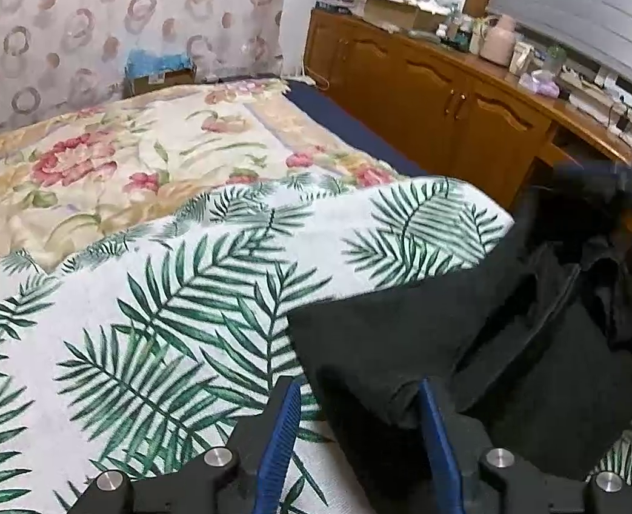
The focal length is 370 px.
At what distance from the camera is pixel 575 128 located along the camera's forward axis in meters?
0.946

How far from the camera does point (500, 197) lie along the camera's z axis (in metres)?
1.252

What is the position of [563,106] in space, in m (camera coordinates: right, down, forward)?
(0.879, -0.587, 1.083)

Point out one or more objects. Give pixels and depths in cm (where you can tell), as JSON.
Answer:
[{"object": "wooden cabinet", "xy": [460, 113], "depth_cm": 128.2}, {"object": "palm-leaf sheet", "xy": [127, 362], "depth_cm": 18.0}, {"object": "black garment", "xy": [491, 350]}]

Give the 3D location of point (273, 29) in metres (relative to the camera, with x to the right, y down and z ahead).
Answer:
(-0.257, -1.224, 1.743)

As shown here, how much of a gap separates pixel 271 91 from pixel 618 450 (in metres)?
1.315

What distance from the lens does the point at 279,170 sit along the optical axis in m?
0.831

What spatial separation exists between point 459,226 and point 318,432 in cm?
22.2

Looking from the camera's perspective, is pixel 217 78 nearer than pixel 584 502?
No

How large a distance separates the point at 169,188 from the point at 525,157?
3.617 ft

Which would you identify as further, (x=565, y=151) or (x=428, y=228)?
(x=565, y=151)

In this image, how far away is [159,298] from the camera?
214 millimetres

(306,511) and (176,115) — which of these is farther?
(176,115)

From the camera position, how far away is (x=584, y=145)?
999mm

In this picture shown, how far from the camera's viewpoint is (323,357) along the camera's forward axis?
0.621 ft

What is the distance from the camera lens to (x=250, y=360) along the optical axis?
0.634ft

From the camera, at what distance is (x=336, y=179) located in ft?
2.680

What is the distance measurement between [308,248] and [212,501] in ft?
0.680
